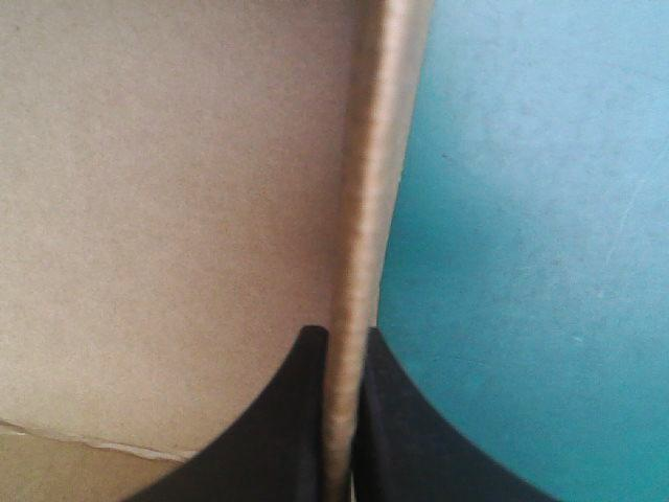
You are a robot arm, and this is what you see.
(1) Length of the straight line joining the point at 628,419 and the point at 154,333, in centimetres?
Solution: Estimated: 16.6 cm.
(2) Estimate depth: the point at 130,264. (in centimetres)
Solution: That's 18.5 cm.
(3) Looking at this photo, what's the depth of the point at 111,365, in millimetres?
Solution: It's 201 mm away.
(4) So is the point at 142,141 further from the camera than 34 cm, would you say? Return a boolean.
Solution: False
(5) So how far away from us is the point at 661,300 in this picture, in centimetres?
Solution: Its depth is about 15.9 cm.
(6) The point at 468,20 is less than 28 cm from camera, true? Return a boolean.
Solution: True
